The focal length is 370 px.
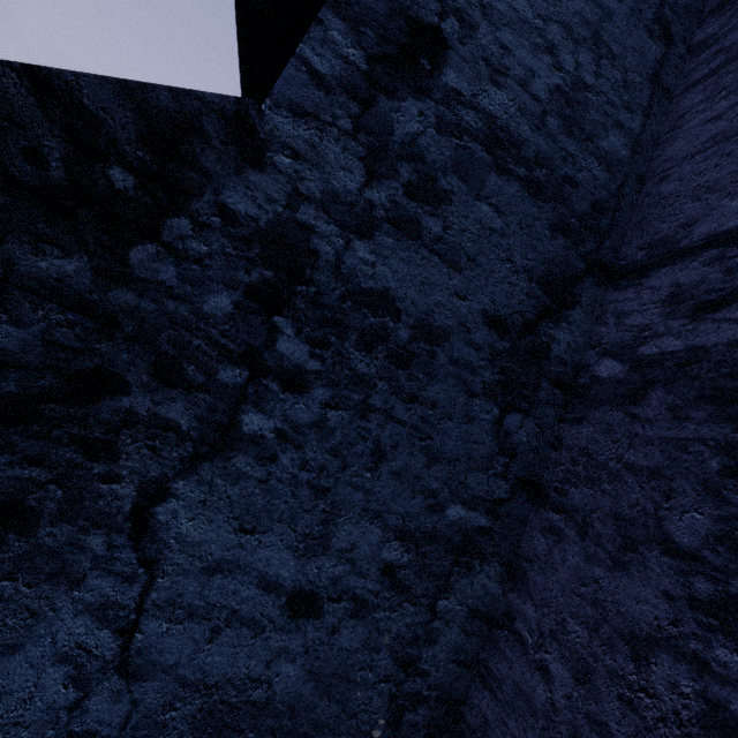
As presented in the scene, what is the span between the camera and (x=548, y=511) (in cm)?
213

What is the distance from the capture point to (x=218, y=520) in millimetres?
1751

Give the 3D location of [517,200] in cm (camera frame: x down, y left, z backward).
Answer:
(-108, -94, -235)

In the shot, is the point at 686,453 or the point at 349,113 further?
the point at 349,113

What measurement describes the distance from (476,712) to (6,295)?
9.51ft

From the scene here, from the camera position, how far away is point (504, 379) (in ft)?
7.38

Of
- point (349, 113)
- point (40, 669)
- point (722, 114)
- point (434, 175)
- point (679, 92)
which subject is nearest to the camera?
point (40, 669)

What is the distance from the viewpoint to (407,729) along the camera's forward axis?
1.94m

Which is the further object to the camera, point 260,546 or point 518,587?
point 518,587

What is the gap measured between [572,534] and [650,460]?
0.54 m

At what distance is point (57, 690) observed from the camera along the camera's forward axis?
5.05 feet

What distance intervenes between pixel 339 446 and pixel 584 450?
4.58 feet

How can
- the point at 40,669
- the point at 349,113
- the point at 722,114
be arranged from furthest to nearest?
the point at 722,114 → the point at 349,113 → the point at 40,669

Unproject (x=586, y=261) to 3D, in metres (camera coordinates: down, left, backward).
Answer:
(-0.73, -1.46, -2.48)

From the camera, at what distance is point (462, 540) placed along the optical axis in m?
2.10

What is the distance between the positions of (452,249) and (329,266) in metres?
0.76

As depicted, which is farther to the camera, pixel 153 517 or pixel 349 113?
pixel 349 113

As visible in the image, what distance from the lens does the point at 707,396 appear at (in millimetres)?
1666

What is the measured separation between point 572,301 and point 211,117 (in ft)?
7.54

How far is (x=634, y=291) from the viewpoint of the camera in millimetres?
2307

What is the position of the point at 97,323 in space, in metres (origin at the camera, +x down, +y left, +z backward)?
(-0.20, 1.19, -1.62)

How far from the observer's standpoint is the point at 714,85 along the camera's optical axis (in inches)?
98.6

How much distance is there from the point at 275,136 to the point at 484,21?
5.36ft
